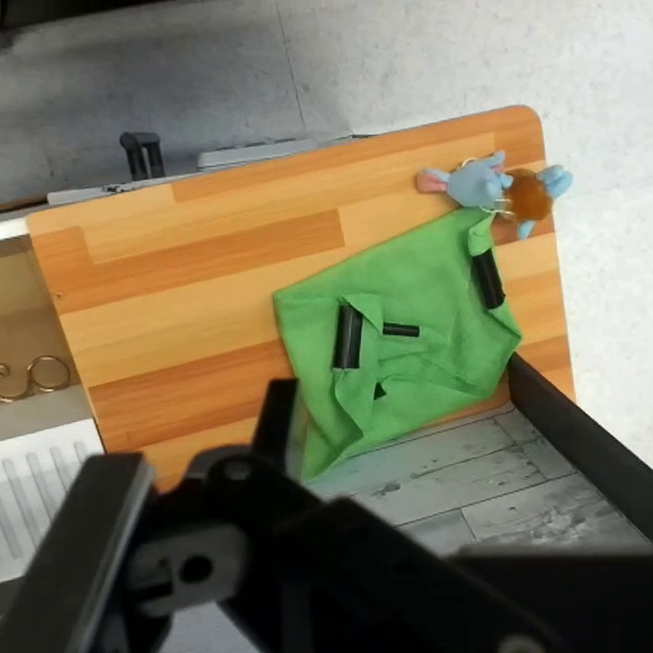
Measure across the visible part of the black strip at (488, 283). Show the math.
Physical size ≈ 4.4 cm
Edges: (480, 255), (496, 306)
Size in pixels = √((496 − 480)² + (306 − 255)²) = 53 px
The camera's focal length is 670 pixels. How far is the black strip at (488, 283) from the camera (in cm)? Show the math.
Distance from the camera = focal length × physical size / size in pixels = 670 × 4.4 / 53 = 55.6 cm
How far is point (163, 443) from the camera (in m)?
0.536
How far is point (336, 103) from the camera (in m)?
1.037
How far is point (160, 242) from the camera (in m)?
0.504
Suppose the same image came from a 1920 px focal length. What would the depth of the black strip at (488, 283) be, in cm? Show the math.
Distance from the camera = focal length × physical size / size in pixels = 1920 × 4.4 / 53 = 159.4 cm
